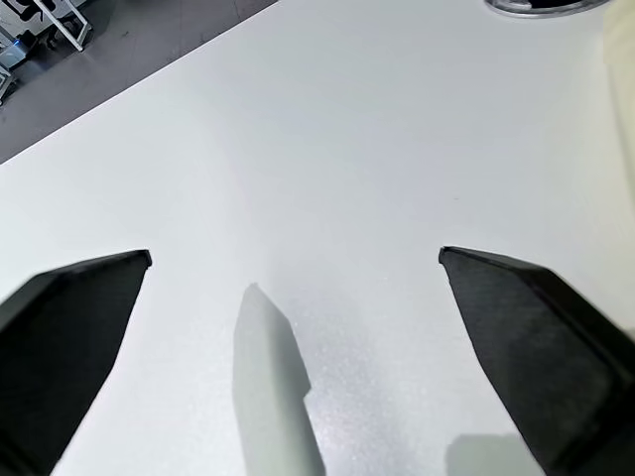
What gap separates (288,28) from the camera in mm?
277

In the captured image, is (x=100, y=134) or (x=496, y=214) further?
(x=100, y=134)

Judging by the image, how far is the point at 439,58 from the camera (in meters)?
0.196

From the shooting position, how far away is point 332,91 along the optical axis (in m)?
0.212

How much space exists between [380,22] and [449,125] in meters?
0.133

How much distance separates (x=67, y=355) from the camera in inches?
2.60

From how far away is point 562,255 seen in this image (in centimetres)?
11.8

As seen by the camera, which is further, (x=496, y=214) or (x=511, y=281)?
(x=496, y=214)

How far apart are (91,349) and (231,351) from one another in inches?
2.65

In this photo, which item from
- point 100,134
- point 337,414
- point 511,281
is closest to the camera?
point 511,281

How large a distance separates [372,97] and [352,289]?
0.442 ft

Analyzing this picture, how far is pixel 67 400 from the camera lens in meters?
0.066

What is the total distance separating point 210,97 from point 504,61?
0.217m

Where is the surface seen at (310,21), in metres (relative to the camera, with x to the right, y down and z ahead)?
(-0.007, -0.208, 0.270)

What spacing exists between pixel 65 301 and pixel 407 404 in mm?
105

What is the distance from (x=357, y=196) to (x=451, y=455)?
4.60 inches

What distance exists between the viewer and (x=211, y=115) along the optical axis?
9.52 inches

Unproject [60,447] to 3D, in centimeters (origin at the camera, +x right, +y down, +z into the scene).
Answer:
(-5.5, 4.2, 6.3)

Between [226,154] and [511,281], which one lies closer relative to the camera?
[511,281]

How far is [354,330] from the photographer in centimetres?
12.4

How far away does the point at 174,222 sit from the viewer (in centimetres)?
19.5

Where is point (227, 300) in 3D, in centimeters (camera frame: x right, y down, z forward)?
(-4.5, 2.4, 15.1)

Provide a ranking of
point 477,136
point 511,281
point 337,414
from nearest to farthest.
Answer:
point 511,281, point 337,414, point 477,136
